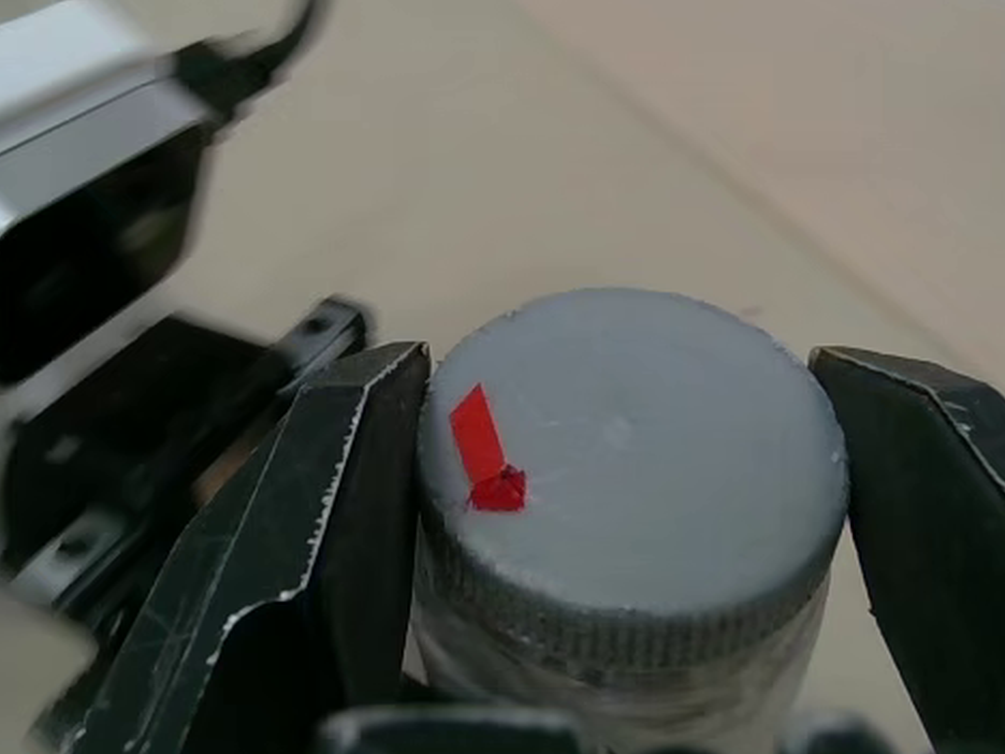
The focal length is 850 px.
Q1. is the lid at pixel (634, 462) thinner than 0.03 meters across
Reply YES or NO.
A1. NO

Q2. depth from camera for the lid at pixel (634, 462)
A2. Close to 88 millimeters.

